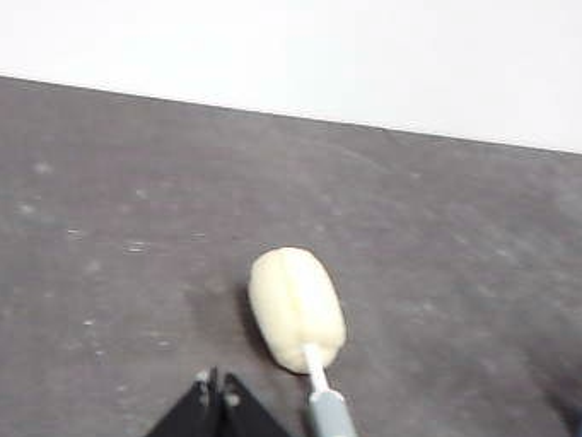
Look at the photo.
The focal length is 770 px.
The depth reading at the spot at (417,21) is 0.874 metres.
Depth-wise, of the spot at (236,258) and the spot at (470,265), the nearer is the spot at (236,258).
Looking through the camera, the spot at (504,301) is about 0.644 metres away.
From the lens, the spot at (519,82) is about 0.962 metres away.
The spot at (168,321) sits 0.487 metres from the camera.
